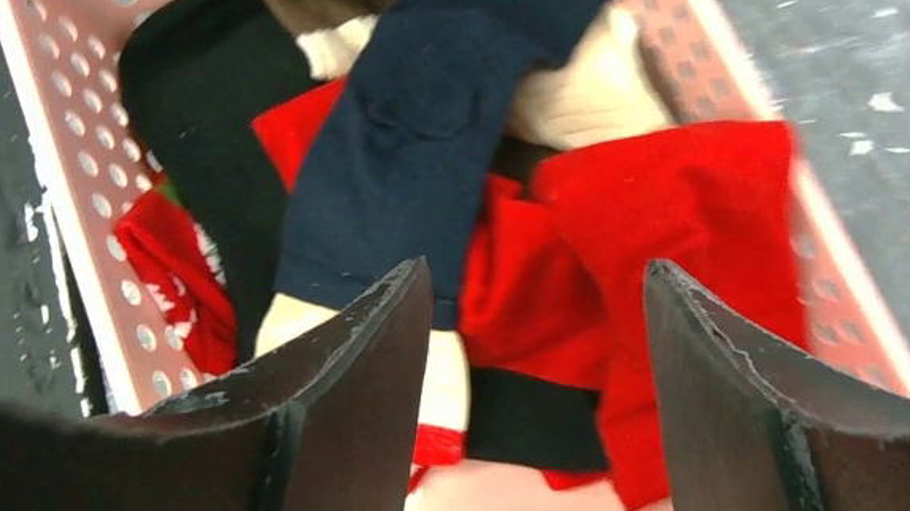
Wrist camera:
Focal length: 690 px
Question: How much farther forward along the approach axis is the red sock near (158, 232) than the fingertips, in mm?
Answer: 51 mm.

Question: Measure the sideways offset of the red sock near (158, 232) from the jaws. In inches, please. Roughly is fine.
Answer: Left 5 in.

